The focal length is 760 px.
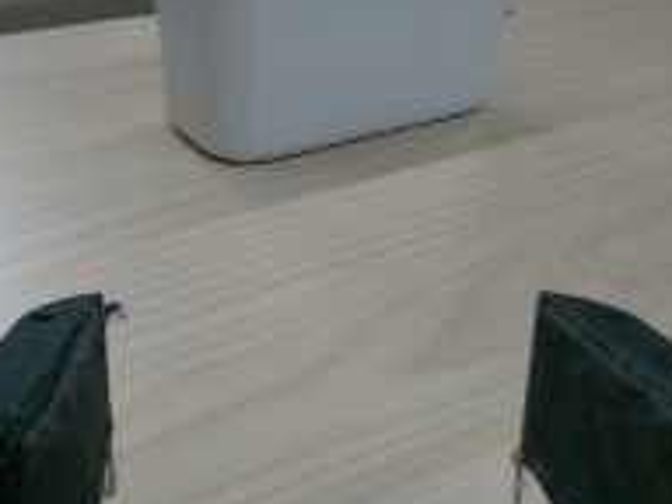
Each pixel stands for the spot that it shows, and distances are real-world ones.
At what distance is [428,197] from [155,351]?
0.127 m

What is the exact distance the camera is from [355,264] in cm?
24.1

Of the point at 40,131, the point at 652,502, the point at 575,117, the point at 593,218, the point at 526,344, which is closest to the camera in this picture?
the point at 652,502

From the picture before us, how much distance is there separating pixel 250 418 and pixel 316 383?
0.069ft

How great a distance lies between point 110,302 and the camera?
0.202 metres

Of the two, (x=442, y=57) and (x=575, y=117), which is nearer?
(x=442, y=57)

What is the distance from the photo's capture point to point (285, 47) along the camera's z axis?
0.903 ft

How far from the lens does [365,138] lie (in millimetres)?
322

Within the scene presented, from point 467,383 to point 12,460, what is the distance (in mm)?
146

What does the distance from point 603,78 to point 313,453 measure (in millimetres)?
308

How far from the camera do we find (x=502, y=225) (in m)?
0.268

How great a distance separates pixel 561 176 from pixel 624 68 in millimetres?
153

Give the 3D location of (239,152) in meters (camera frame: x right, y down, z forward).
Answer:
(-0.037, -0.038, 0.290)

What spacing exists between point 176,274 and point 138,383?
50 millimetres

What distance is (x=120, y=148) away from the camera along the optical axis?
0.996ft

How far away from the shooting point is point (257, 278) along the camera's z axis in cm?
23.0

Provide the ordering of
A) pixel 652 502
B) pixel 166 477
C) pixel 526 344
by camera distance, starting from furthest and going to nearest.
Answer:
pixel 526 344
pixel 166 477
pixel 652 502

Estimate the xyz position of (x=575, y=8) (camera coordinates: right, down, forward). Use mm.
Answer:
(157, -161, 530)

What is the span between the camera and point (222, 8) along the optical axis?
0.263m

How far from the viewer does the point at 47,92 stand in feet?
1.156

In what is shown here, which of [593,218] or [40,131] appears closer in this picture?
[593,218]

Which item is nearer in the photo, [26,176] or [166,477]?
[166,477]

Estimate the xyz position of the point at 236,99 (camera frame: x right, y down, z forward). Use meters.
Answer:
(-0.037, -0.056, 0.280)
